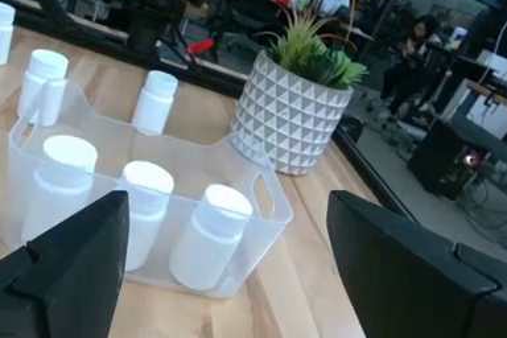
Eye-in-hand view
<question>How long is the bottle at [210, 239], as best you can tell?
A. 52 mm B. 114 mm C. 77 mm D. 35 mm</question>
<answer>C. 77 mm</answer>
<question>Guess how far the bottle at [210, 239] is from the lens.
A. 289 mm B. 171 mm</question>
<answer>A. 289 mm</answer>
